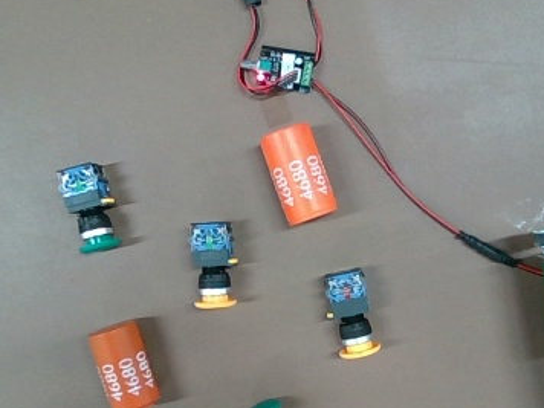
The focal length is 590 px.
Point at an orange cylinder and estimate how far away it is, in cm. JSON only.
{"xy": [291, 153], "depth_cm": 50.2}
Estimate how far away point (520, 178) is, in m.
0.535
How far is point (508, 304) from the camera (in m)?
0.546
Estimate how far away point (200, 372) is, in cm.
57.1
